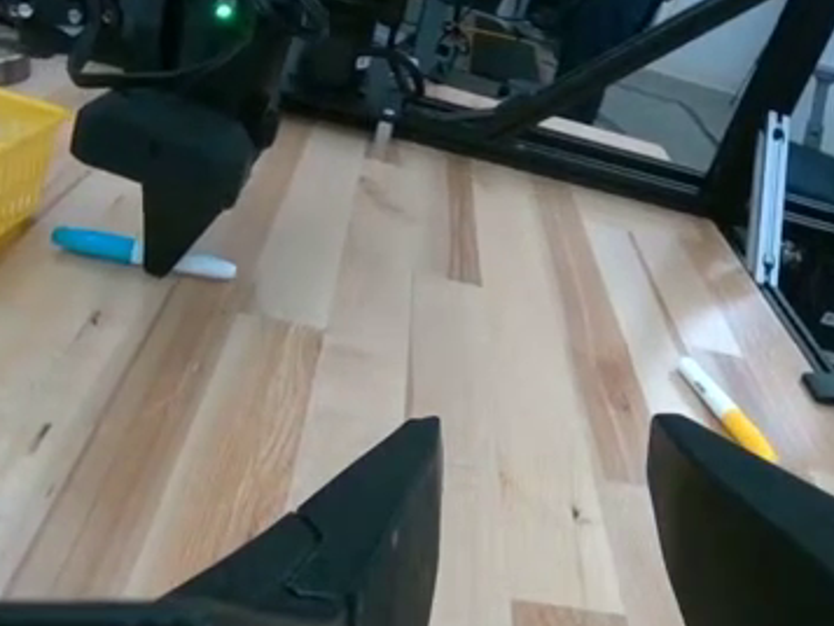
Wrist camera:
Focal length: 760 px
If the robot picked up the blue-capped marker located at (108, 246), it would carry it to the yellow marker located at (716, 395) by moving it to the right in the frame.
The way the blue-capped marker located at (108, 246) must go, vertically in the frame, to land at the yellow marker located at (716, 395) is down.
